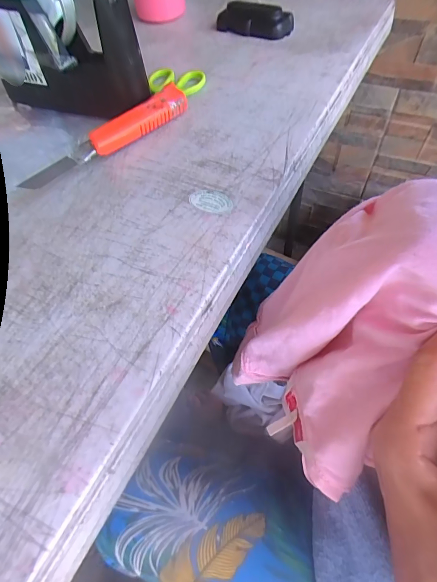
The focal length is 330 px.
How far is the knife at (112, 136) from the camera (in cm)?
33.2
